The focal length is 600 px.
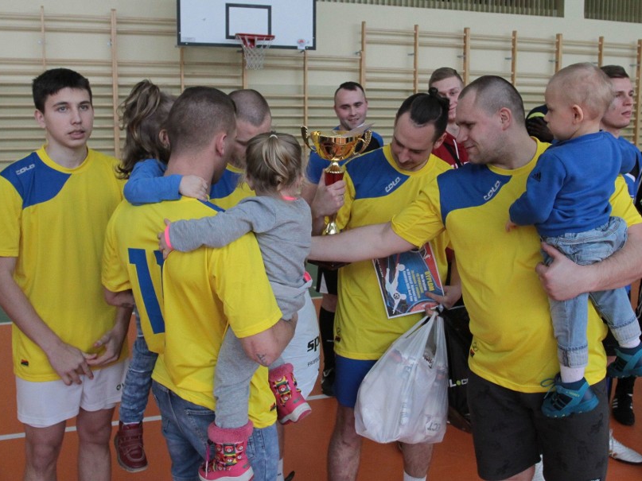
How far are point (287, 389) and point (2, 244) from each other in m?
1.10

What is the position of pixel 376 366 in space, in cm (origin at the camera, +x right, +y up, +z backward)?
(22, -49, -235)

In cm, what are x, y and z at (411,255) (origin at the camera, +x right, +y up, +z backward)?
(38, -6, -253)

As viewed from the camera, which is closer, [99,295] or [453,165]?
[99,295]

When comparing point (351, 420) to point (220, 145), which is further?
point (351, 420)

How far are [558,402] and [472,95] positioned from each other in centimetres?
103

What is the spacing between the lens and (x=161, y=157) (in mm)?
2072

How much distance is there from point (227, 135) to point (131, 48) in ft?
27.2

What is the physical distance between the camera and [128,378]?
2.16 m

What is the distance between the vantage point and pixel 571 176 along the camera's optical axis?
176cm

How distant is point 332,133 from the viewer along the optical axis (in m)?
2.57

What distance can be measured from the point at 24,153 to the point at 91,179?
26.1ft

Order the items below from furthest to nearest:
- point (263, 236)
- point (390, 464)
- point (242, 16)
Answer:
1. point (242, 16)
2. point (390, 464)
3. point (263, 236)

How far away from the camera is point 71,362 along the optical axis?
2.17m

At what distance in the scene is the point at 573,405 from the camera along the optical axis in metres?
1.82

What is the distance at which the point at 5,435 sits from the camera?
3393 millimetres

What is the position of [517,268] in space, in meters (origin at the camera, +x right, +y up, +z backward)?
(0.63, -0.09, -1.95)

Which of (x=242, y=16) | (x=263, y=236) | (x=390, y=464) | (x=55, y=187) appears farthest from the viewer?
(x=242, y=16)

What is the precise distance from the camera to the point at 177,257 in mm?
1566

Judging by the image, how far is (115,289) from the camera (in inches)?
79.2

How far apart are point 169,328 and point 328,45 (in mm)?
9136

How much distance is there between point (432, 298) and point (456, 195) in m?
0.54

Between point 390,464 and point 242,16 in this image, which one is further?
point 242,16
